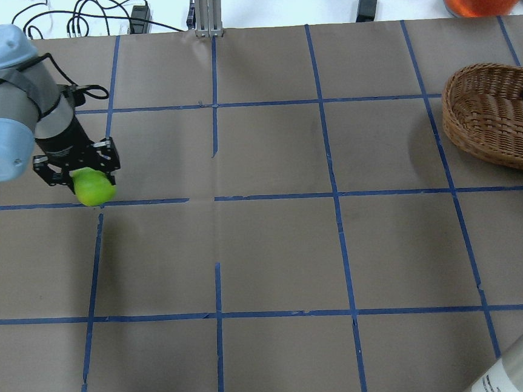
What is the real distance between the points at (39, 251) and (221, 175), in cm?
40.7
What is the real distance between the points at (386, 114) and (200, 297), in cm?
57.7
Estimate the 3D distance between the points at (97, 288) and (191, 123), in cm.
41.5
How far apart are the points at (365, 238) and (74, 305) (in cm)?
58.0
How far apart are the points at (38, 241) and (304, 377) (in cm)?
57.7
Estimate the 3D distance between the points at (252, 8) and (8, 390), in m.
1.119
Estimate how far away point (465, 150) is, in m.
0.887
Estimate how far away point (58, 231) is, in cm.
87.4
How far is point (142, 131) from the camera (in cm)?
96.2
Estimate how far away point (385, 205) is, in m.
0.860
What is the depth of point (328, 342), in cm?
75.6
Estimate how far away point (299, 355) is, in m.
0.748
